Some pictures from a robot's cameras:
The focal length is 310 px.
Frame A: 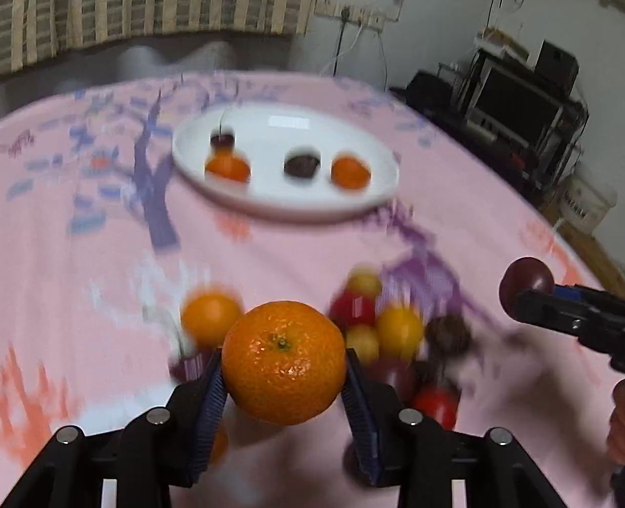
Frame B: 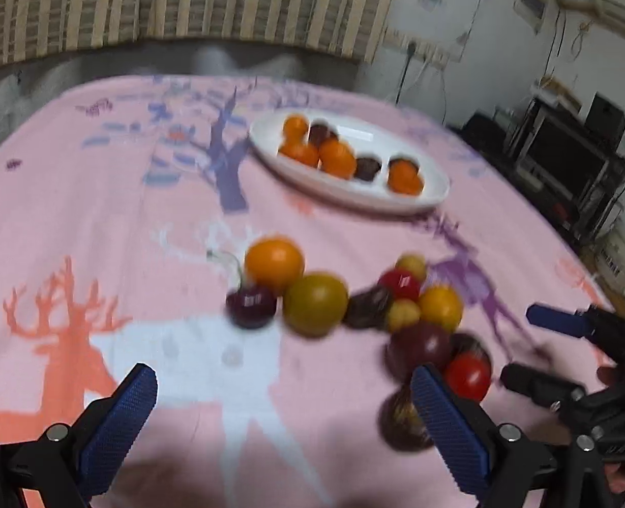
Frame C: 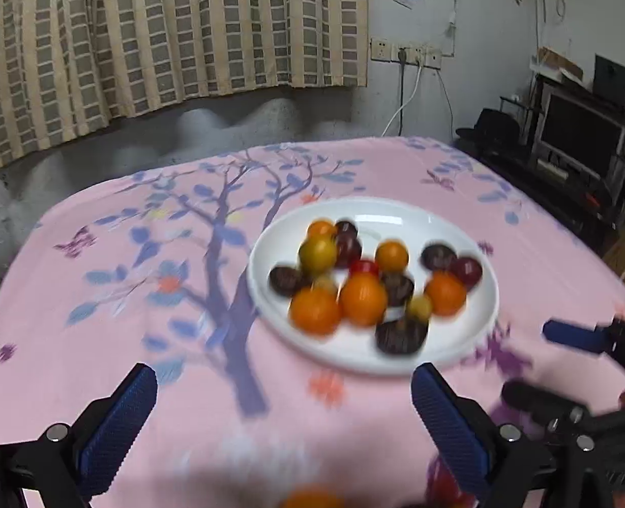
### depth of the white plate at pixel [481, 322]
About 252 mm

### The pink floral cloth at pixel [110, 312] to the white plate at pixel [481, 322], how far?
About 365 mm

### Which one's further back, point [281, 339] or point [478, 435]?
Point [281, 339]

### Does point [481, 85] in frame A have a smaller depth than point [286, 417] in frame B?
No

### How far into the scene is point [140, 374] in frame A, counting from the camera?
About 156 mm

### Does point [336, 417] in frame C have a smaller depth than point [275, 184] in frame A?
Yes

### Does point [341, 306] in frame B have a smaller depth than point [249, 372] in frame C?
Yes

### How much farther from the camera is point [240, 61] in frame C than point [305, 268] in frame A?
515 mm

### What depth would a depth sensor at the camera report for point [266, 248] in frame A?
About 252 mm

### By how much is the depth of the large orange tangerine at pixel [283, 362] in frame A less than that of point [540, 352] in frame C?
155 mm

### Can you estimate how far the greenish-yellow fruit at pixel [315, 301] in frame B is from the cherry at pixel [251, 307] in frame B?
About 36 mm

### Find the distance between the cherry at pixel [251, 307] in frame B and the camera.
About 173 mm

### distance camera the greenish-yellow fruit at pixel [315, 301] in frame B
About 176 mm

